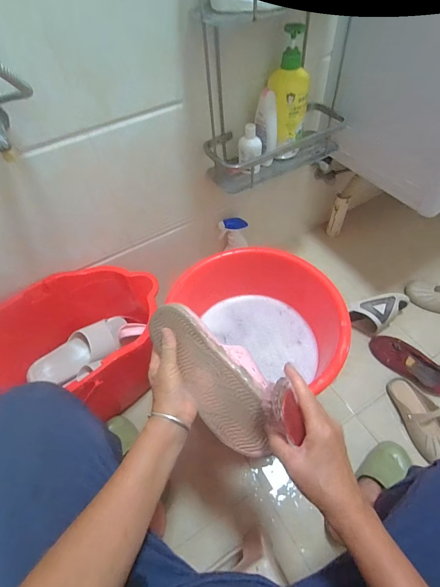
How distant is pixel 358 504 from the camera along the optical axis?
302mm

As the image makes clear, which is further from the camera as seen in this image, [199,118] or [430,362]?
[430,362]

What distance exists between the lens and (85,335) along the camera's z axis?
83.1cm

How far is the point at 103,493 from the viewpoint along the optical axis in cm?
32.6

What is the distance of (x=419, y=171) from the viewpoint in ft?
2.312

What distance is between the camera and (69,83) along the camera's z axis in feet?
1.733

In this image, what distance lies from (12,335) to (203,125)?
0.633 meters

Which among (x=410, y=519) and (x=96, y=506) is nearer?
(x=96, y=506)

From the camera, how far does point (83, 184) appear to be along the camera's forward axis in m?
0.653

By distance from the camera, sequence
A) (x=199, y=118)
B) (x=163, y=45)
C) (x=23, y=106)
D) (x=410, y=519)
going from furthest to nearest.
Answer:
(x=199, y=118)
(x=163, y=45)
(x=23, y=106)
(x=410, y=519)

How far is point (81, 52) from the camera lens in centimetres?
51.2

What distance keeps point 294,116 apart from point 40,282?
68.9 centimetres

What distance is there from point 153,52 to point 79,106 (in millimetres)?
167

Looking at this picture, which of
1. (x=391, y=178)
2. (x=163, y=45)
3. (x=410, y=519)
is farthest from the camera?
(x=391, y=178)

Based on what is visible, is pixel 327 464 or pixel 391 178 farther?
pixel 391 178

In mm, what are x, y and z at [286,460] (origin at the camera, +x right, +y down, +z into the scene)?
(70, 175, 327)

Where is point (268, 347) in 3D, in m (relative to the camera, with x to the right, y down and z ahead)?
(0.112, 0.125, 0.717)

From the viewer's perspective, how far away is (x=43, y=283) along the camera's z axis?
72.4 cm

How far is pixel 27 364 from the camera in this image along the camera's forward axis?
2.479 feet

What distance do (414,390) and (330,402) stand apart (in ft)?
0.717

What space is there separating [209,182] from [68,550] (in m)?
0.745

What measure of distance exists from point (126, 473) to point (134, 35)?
26.51 inches

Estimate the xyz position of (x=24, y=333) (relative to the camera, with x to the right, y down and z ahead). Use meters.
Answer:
(-0.453, 0.094, 0.721)
